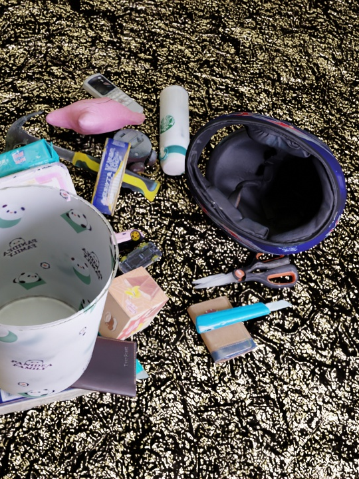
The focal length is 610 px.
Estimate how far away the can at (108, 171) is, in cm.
118.7
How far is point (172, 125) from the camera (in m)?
1.30
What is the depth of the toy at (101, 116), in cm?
128.7
